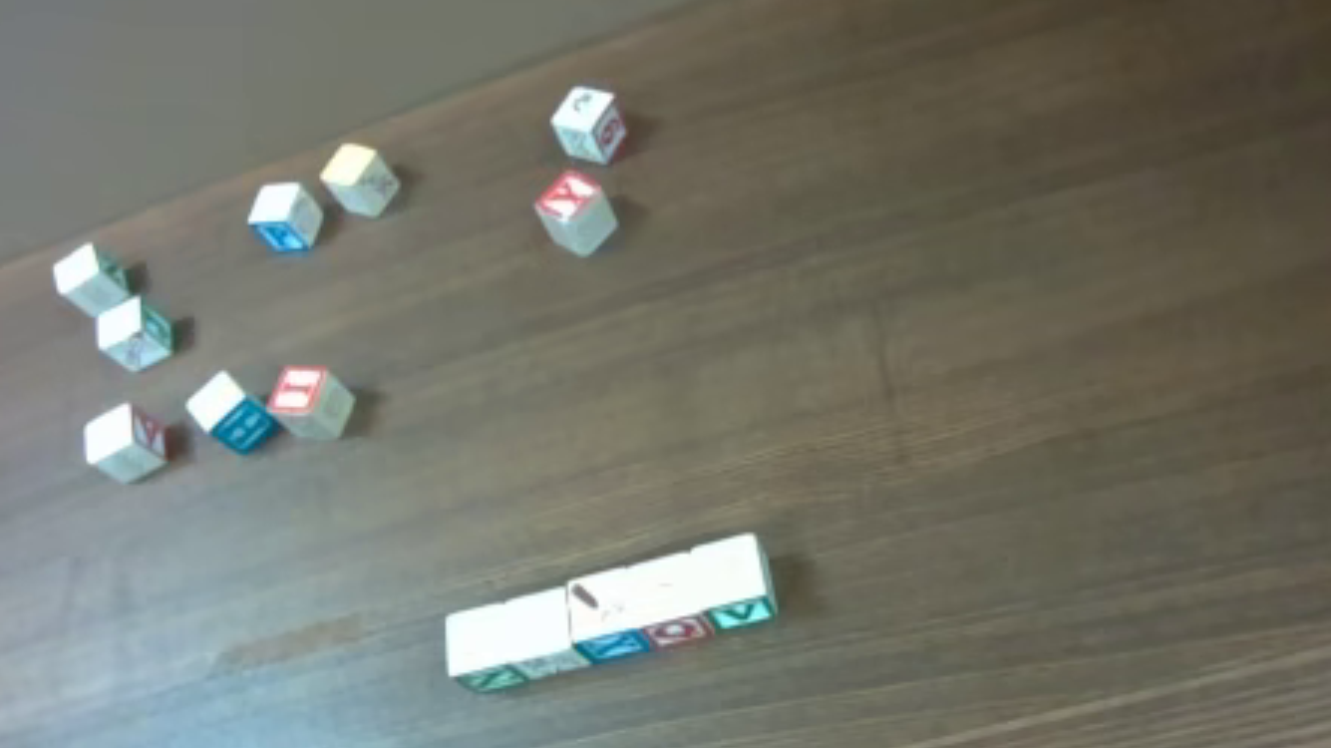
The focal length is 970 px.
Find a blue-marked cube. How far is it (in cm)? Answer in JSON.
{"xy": [225, 411], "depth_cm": 54.6}
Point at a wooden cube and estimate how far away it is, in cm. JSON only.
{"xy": [127, 450], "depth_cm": 56.3}
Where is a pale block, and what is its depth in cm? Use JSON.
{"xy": [312, 402], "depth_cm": 53.3}
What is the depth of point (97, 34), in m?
0.592
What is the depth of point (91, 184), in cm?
68.1
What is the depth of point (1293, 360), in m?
0.432
